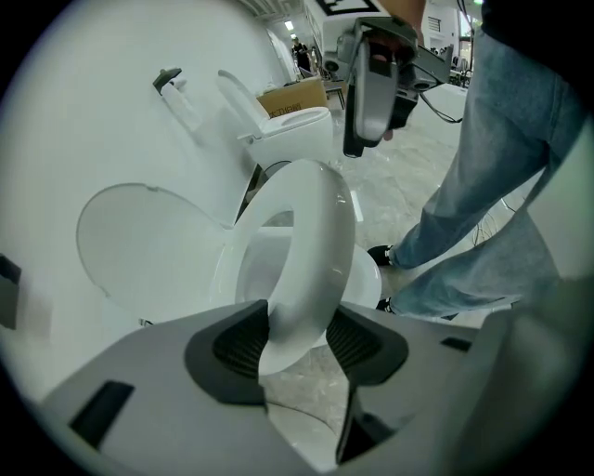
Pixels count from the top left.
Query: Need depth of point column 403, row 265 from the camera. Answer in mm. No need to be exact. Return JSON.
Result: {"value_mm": 538}
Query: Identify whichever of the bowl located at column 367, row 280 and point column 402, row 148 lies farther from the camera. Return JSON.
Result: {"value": "point column 402, row 148"}
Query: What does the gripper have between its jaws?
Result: It is holding a white toilet seat.
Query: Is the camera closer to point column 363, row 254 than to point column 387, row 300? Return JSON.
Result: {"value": true}
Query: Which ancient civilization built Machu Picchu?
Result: The Inca
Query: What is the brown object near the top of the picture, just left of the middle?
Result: It is a cardboard box.
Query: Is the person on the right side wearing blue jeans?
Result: Yes, the person on the right is wearing blue jeans.
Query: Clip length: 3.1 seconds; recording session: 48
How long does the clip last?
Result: 3.1 seconds
